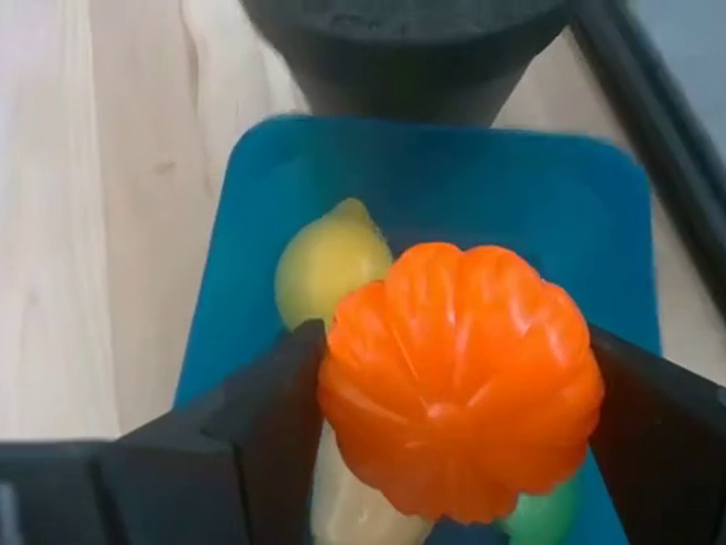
- Verify: point (x=398, y=424) has smaller depth from the camera than point (x=353, y=177). True or false?
= True
- Verify: point (x=247, y=236) has smaller depth from the camera than point (x=59, y=68). True or false?
= True
- Verify: point (x=567, y=186) has smaller depth from the camera than point (x=77, y=512). True or false?
= False
- Point (x=345, y=224) is how far from the camera (mm)? Digits only.
= 175
- Please give distance of point (x=398, y=424) from point (x=59, y=68). Give it in mm. Digits only.
= 272
